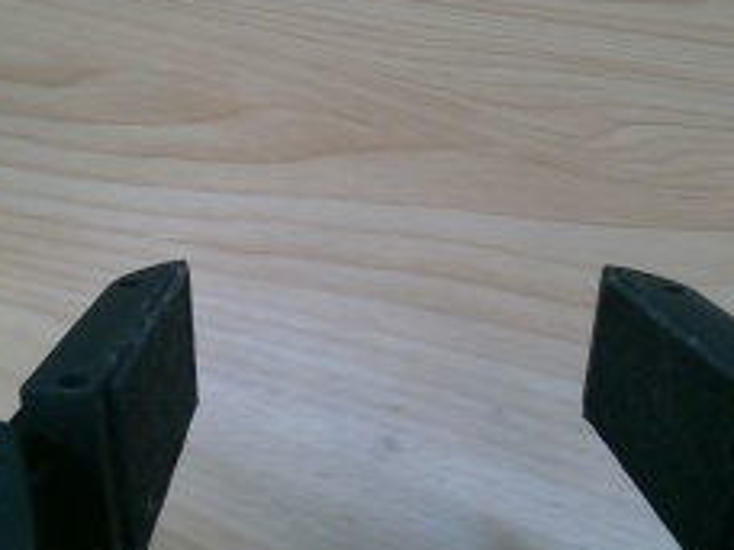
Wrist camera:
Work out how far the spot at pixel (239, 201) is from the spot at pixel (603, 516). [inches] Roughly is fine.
Straight line: 5 inches.

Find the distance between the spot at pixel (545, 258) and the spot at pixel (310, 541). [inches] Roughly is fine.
Around 3 inches.

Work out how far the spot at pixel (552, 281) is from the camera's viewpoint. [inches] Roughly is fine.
Maybe 7 inches.

